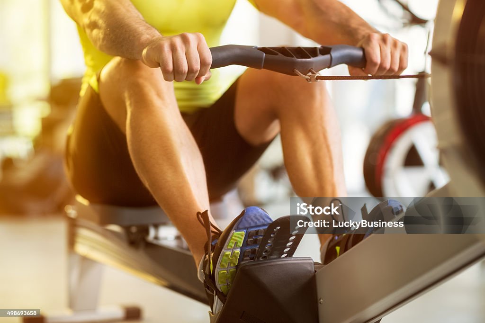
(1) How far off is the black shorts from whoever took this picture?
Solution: approx. 2.14 meters
